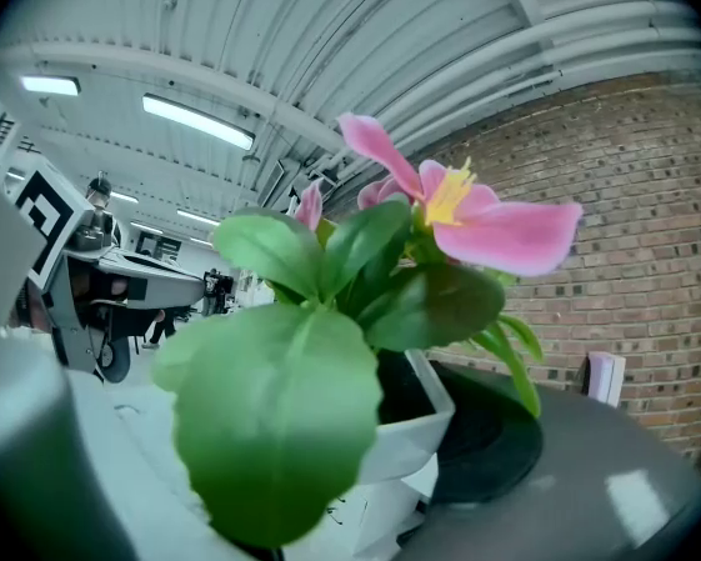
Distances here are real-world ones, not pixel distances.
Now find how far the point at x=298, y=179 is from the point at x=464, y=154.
The straight-line distance between the point at x=464, y=154 and the point at x=298, y=179 is 1.75 m.

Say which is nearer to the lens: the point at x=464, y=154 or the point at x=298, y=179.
Between the point at x=464, y=154 and the point at x=298, y=179, the lens is nearest to the point at x=464, y=154.

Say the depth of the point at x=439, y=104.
The point at x=439, y=104 lies at roughly 0.89 m from the camera.

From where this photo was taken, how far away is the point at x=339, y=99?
By my estimate, the point at x=339, y=99 is 1.27 m from the camera.

